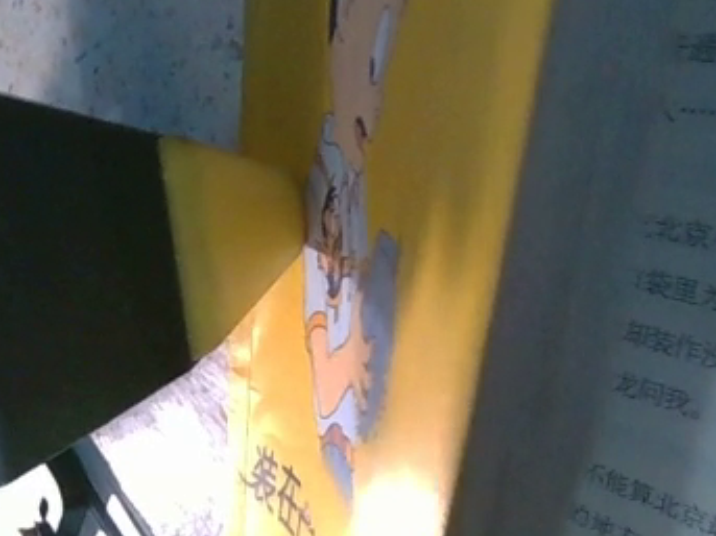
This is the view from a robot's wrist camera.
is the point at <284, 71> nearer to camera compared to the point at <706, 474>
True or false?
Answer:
False.
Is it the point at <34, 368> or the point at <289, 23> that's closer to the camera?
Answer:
point at <34, 368>
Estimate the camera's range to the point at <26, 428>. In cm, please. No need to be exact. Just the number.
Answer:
11
